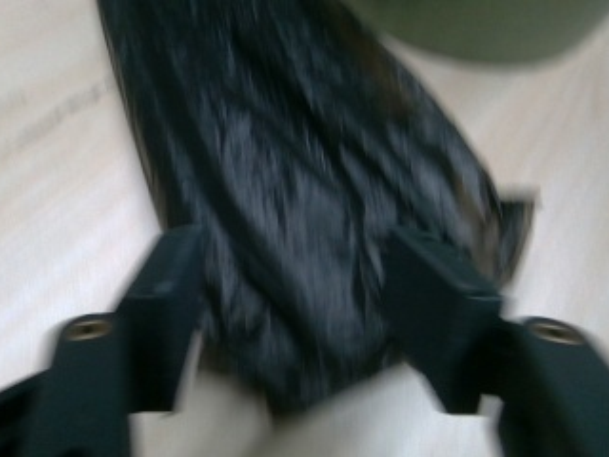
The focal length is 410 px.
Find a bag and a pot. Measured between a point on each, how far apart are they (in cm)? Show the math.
Bag: pixel (292, 162), depth ≈ 17.5 cm
Pot: pixel (482, 23), depth ≈ 19.2 cm
Difference in the image plane ≈ 11.3 cm
Depth difference = 19.2 − 17.5 = 1.7 cm
Total distance = √(difference in the image plane² + depth difference²) = √(11.3² + 1.7²) = 11.4 cm
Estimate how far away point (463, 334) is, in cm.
7.1
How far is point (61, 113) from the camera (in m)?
0.200
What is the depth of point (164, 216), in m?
0.168
